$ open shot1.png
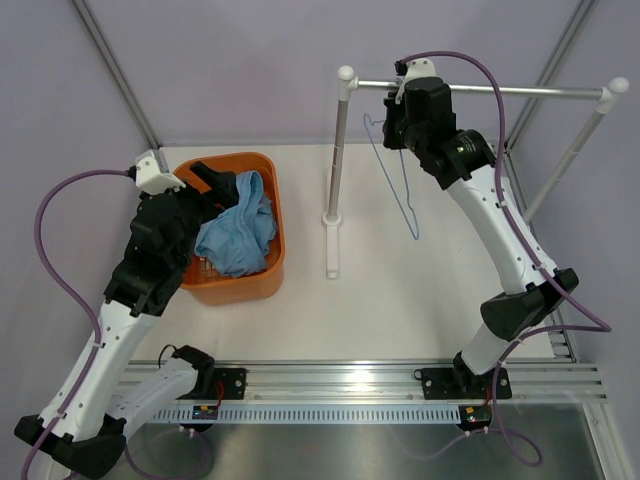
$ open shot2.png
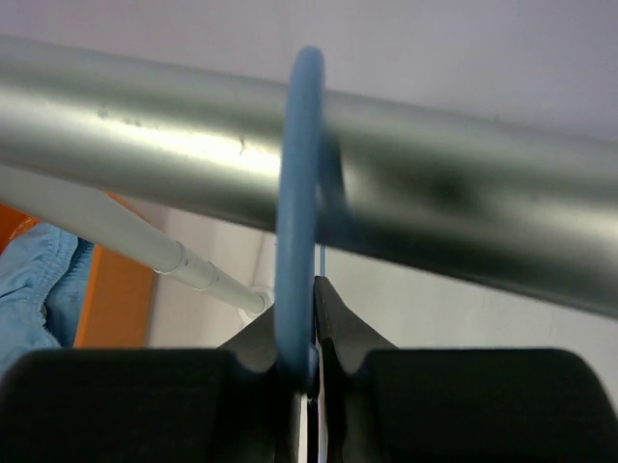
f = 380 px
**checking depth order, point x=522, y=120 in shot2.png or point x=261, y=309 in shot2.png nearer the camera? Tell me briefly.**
Should be point x=261, y=309 in shot2.png.

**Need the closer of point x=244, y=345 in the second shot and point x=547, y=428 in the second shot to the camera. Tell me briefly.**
Point x=547, y=428 in the second shot is closer.

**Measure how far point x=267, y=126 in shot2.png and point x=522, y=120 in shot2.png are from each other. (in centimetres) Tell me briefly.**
About 59.5 centimeters apart.

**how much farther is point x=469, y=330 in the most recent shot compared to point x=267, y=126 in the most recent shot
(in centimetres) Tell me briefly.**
Estimated 41.1 centimeters.

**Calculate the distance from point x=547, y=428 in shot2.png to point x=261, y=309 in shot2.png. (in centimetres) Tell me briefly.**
Looks like 46.4 centimeters.

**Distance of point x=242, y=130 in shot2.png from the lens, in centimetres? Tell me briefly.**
Roughly 7.9 centimeters.

